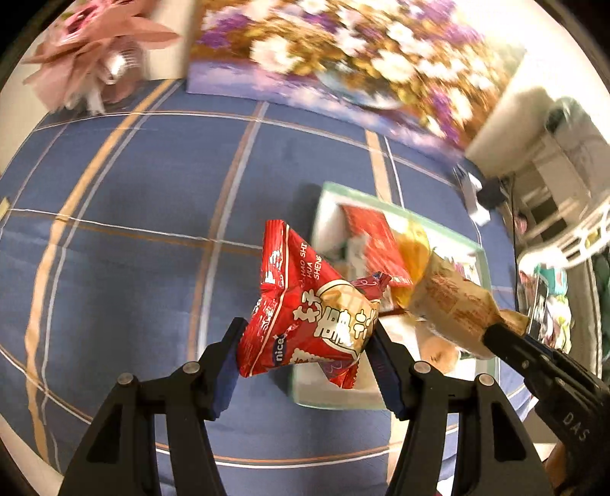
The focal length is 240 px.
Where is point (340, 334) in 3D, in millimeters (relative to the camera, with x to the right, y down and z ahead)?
(14, 27, 84)

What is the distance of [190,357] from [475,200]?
0.534 m

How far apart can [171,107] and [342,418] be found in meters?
0.507

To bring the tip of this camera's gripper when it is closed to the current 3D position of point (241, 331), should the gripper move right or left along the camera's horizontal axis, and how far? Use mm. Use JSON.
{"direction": "left", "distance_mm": 28}

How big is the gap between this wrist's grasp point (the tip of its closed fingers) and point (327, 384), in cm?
9.4

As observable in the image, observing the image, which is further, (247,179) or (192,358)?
(247,179)

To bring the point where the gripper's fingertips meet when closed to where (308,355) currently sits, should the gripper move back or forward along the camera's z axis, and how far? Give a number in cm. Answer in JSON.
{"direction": "back", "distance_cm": 4.6}

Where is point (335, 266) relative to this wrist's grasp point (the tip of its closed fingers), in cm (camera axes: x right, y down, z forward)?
(2.5, -3.1, 5.6)

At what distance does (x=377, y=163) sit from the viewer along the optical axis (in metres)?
0.347

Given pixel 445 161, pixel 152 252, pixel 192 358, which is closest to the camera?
pixel 192 358

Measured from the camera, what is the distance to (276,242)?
3.74 inches

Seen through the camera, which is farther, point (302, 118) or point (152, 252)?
point (302, 118)

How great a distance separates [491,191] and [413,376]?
0.455m

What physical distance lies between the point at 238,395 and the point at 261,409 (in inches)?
0.92

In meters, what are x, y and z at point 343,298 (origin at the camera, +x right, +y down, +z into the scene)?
(0.015, 0.014, 0.088)

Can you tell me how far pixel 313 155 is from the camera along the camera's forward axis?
311mm

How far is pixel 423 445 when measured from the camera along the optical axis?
1.57 inches

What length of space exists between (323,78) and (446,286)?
1.272ft

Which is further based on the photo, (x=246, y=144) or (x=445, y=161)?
(x=445, y=161)

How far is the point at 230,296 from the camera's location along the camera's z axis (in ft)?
0.683

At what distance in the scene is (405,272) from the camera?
0.219 meters

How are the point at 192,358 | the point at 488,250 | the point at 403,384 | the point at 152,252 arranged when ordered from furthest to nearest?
the point at 488,250 > the point at 152,252 > the point at 192,358 > the point at 403,384

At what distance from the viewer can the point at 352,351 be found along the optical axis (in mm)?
85

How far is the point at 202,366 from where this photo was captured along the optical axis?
0.248 feet

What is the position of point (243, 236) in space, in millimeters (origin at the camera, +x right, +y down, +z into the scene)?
(-63, -26, 236)

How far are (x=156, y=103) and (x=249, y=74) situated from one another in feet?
0.588

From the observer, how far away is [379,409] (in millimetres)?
179
